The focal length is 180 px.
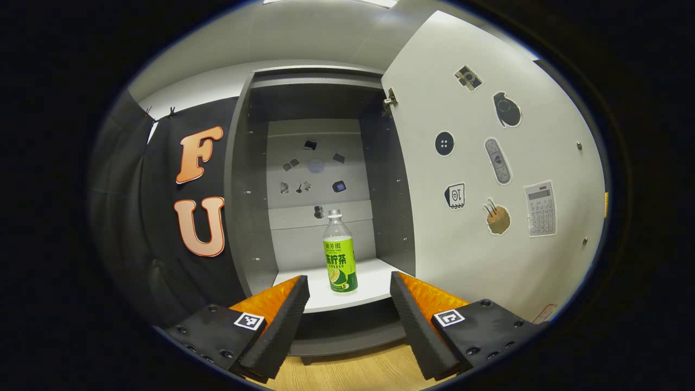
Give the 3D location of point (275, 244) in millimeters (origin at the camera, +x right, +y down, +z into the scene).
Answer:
(-241, 180, 529)

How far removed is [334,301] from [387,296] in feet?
0.374

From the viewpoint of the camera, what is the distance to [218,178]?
2.043 feet

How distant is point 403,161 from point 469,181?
0.205 m

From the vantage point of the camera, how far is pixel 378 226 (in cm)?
57.1

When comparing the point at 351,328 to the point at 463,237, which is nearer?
the point at 463,237

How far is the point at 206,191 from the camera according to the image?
596 millimetres

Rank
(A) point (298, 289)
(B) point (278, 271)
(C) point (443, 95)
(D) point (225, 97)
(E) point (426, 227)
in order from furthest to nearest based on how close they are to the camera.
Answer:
(D) point (225, 97), (B) point (278, 271), (E) point (426, 227), (C) point (443, 95), (A) point (298, 289)

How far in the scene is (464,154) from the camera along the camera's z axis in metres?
0.207

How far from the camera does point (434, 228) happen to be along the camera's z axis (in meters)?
0.287

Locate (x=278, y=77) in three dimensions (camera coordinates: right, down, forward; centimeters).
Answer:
(-18.2, -35.9, 33.1)

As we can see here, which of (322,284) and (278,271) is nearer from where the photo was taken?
(322,284)

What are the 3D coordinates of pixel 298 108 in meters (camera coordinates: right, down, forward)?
(-0.164, -0.343, 0.510)

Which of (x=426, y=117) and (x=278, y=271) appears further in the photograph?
(x=278, y=271)

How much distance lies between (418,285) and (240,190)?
335 mm

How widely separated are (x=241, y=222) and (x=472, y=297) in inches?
16.92

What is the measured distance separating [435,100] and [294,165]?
50.1cm

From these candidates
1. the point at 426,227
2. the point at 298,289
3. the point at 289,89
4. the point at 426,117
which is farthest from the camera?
the point at 289,89

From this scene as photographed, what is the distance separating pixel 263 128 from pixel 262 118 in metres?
0.044

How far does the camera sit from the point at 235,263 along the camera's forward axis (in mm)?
233

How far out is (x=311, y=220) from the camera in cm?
56.6

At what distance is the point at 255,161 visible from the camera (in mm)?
416

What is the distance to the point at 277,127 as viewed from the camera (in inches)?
23.20
